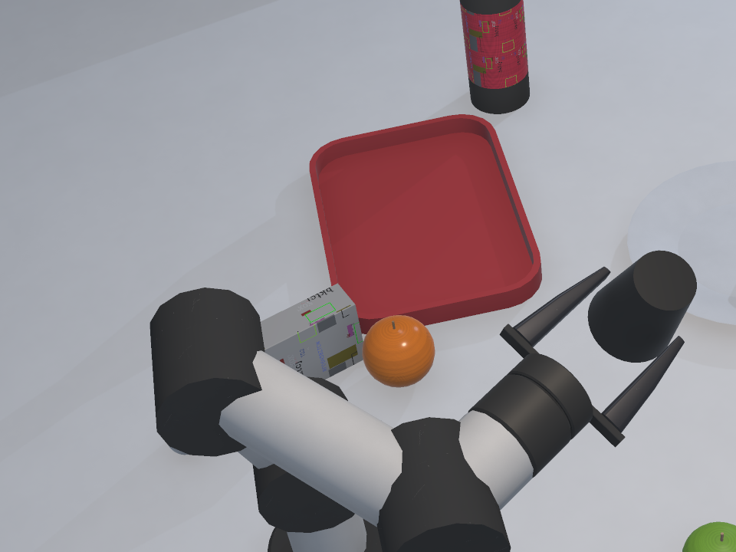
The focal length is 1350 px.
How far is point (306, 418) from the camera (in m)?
0.998
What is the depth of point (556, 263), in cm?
150.1
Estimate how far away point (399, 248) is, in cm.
155.0
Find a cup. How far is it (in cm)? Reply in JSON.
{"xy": [642, 307], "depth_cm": 104.9}
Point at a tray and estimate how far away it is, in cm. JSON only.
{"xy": [424, 221], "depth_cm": 157.5}
